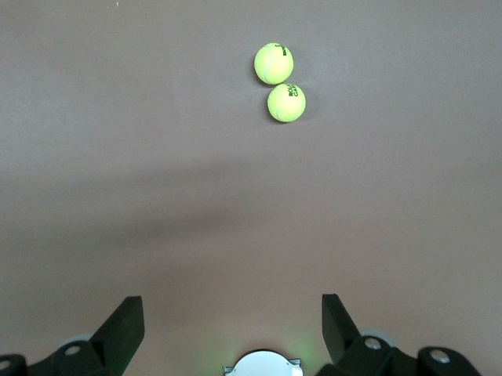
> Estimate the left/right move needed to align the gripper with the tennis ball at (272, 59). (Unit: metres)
0.047 metres right
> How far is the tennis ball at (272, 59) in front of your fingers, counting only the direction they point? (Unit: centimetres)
~36.7 centimetres
